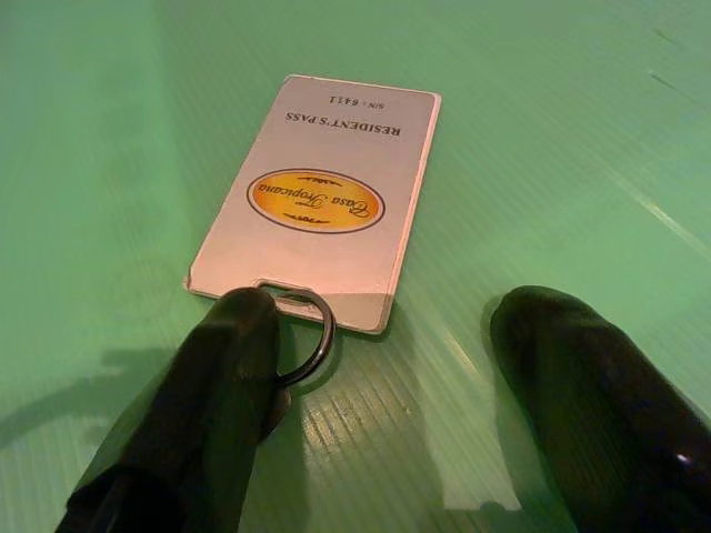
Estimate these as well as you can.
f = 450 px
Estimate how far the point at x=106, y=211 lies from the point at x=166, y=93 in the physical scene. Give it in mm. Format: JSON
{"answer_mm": 51}
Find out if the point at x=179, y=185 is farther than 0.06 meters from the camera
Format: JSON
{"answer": true}
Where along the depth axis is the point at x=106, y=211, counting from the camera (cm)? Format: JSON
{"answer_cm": 13.7}
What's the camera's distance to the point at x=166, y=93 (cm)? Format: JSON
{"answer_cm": 16.0}
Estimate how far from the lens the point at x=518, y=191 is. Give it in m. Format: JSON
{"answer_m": 0.125}
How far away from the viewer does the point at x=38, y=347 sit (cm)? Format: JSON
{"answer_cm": 11.7}
